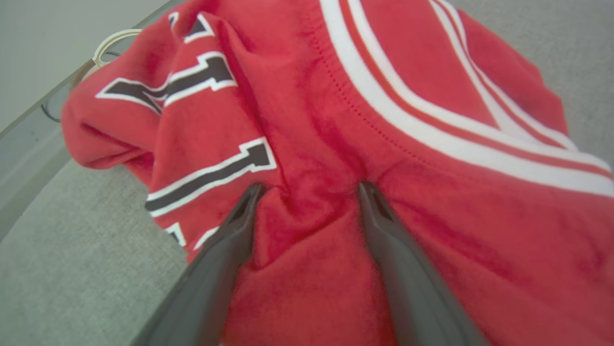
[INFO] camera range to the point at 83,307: 9.4 cm
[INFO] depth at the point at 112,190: 11.2 cm
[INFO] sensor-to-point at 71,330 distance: 9.2 cm
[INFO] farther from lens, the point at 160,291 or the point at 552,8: the point at 552,8
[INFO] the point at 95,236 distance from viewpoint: 10.4 cm
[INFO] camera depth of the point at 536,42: 13.1 cm
